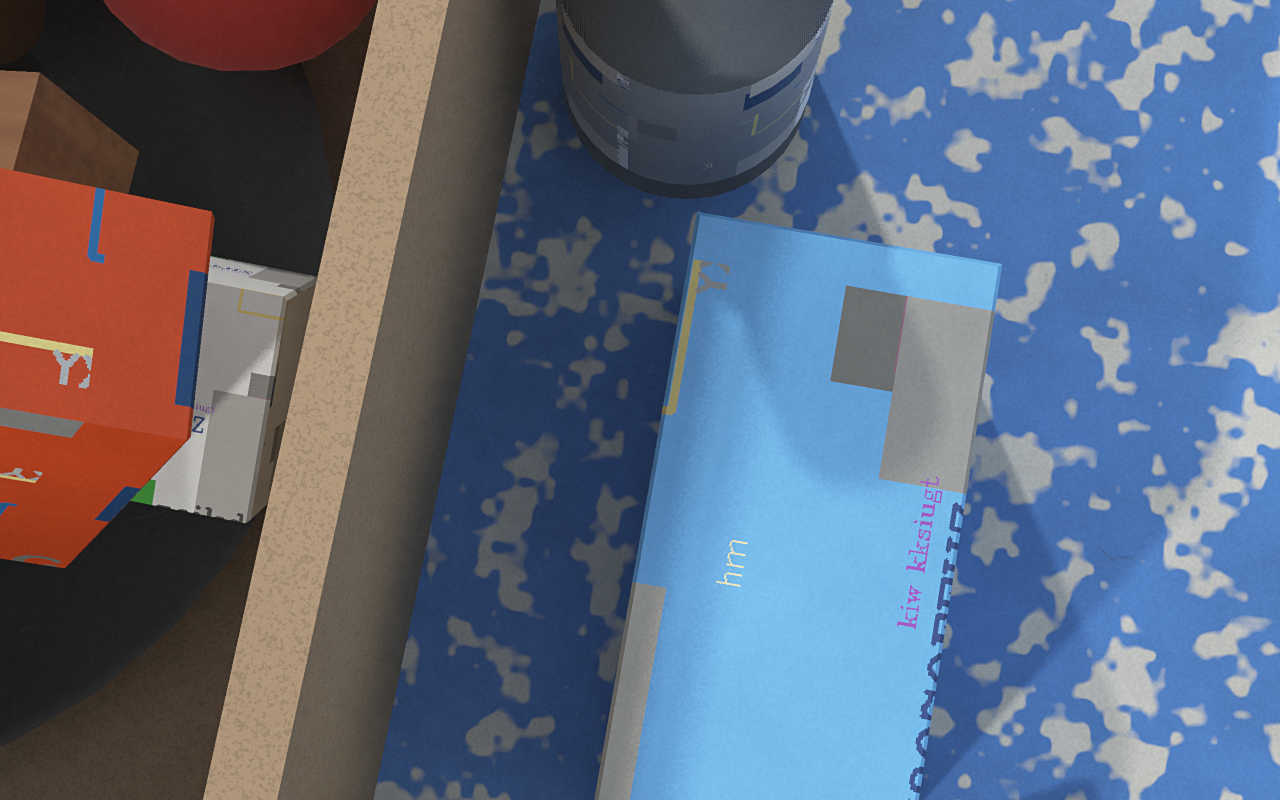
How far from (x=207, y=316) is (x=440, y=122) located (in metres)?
0.09

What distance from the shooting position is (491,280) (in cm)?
62.3

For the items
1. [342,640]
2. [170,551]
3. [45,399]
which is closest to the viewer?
[45,399]

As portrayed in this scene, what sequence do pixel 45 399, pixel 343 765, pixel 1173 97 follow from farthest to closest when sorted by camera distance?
pixel 1173 97 → pixel 343 765 → pixel 45 399

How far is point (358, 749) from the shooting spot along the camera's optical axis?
550mm

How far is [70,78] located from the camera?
24.47 inches

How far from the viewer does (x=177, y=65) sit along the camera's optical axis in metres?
0.61

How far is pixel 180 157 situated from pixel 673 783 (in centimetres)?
19.2

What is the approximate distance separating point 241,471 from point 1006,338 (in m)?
0.18

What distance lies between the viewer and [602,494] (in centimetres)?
61.6

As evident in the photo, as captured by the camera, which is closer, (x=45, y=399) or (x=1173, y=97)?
(x=45, y=399)

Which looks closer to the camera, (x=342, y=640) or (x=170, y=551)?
(x=342, y=640)

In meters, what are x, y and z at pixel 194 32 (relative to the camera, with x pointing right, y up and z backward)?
(-0.091, 0.075, -0.552)

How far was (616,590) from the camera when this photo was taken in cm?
61.2

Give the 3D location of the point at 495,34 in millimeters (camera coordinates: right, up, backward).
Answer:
(-29, 74, -545)

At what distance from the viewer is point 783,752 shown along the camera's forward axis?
52.8 centimetres

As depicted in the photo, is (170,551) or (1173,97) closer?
(170,551)

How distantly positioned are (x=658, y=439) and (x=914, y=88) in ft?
0.45

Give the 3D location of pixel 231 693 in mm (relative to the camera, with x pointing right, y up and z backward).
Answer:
(-67, -48, -439)

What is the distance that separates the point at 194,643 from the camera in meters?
0.61

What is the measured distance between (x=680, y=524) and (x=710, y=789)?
5.2 centimetres

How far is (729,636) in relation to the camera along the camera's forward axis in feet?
1.74

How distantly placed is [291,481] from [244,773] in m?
0.05
